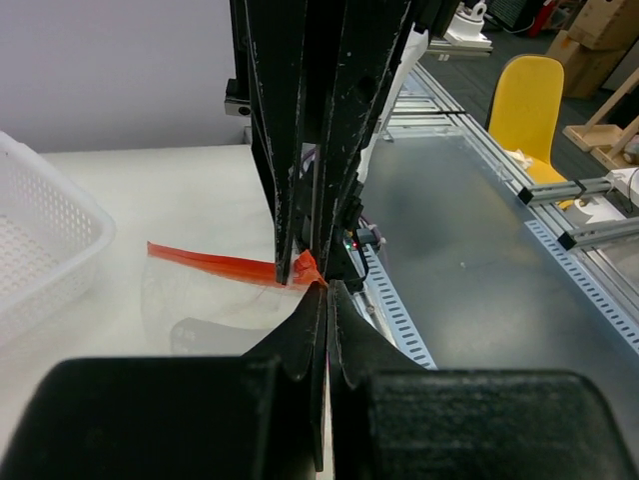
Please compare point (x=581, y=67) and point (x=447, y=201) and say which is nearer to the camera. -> Point (x=447, y=201)
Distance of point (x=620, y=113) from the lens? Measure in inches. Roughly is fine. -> 127 in
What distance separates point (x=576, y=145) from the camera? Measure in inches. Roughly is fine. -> 117 in
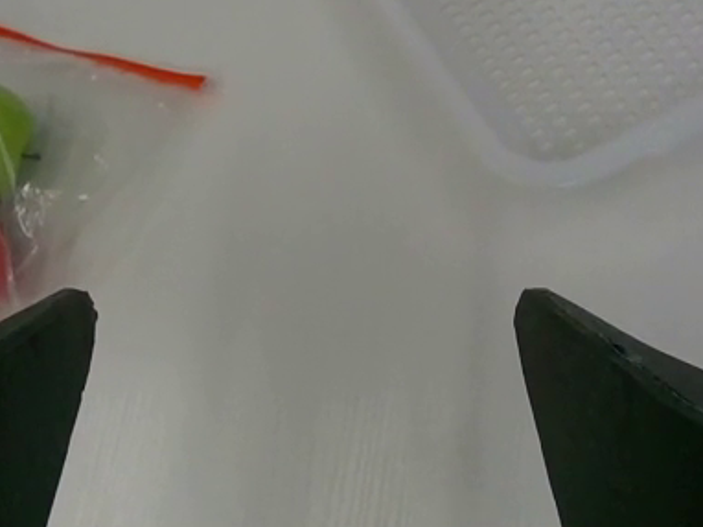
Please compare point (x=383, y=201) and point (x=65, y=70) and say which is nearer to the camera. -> Point (x=383, y=201)
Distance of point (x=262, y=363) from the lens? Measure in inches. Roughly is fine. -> 17 in
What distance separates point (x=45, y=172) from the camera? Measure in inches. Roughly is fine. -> 19 in
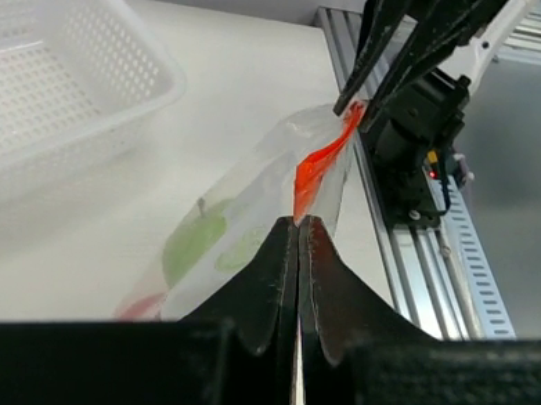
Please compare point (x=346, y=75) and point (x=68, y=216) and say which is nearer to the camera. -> Point (x=68, y=216)
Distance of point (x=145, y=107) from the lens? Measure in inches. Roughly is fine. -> 19 in
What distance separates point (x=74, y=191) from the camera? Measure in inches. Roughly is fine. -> 21 in
